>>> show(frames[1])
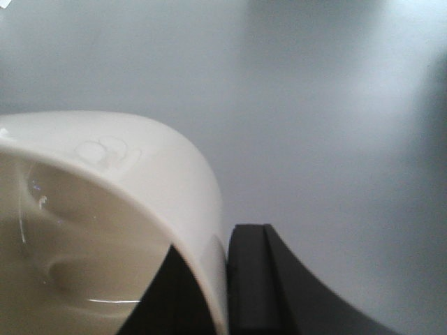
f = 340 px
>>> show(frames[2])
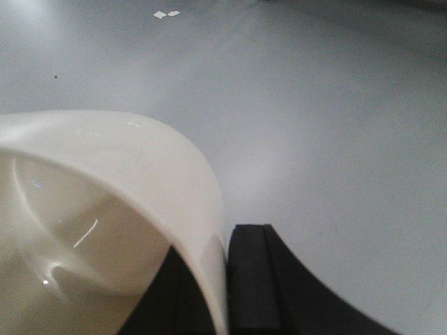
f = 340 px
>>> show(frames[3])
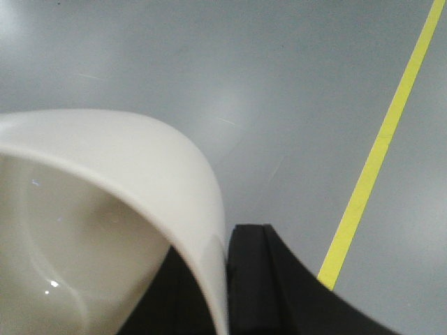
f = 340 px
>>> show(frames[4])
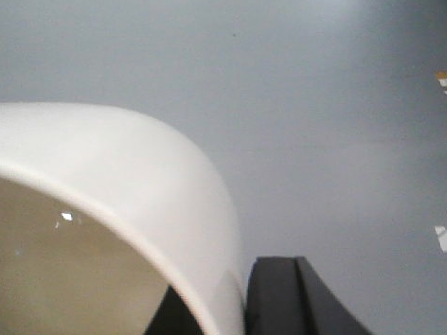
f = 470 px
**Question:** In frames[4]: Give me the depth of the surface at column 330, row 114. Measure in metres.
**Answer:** Approximately 1.39 metres

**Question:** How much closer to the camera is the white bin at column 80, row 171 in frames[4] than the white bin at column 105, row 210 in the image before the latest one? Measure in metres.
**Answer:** 0.07 metres

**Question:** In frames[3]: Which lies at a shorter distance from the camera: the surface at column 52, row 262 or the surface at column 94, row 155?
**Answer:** The surface at column 94, row 155

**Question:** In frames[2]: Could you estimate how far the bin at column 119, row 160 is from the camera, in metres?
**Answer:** Approximately 0.18 metres

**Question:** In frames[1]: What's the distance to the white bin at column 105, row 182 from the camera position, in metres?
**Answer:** Approximately 0.09 metres

